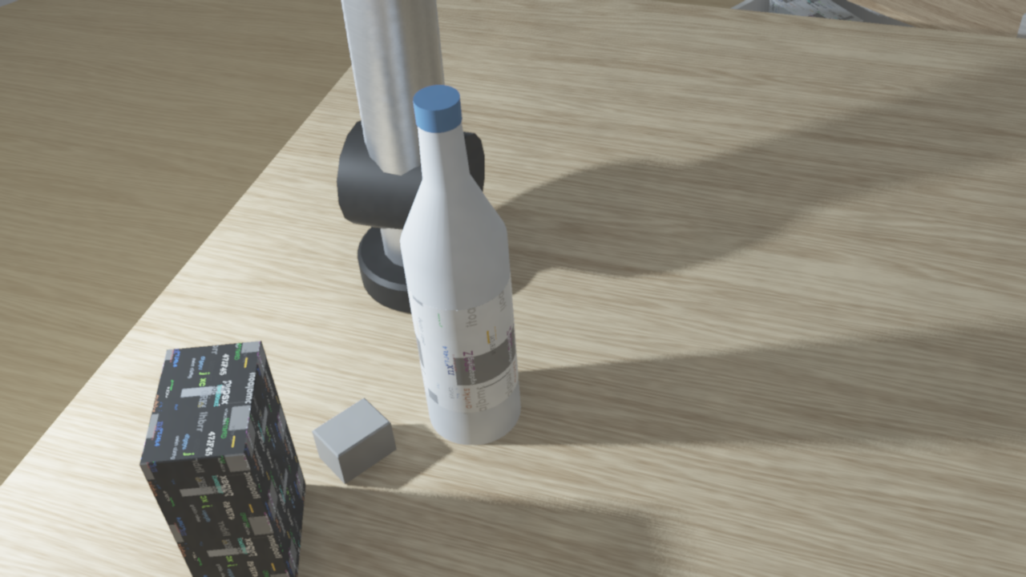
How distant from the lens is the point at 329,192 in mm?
1104

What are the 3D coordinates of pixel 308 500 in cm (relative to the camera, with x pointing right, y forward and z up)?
(-15.8, 81.2, -16.4)

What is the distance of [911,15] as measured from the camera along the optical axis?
4.622 ft

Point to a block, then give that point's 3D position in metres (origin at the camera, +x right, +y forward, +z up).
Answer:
(354,440), at (-0.122, 0.807, -0.117)

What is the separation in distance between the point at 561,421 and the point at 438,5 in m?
0.74

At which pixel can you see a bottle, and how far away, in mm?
[459,284], 726 mm

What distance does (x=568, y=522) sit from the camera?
0.78 m

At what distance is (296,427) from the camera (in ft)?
2.85

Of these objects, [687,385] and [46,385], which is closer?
[687,385]

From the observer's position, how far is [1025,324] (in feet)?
2.97

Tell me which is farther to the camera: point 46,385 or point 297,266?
point 46,385

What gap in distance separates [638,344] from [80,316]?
139.6 cm

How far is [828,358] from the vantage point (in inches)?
35.03

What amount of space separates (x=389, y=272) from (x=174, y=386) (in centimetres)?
29.6

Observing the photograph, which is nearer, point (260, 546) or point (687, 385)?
point (260, 546)

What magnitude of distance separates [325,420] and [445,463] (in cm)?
11.3

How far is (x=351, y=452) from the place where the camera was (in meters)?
0.81

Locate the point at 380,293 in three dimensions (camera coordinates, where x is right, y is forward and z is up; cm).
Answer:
(-12.1, 95.4, -0.5)

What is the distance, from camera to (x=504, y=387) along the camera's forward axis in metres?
0.81
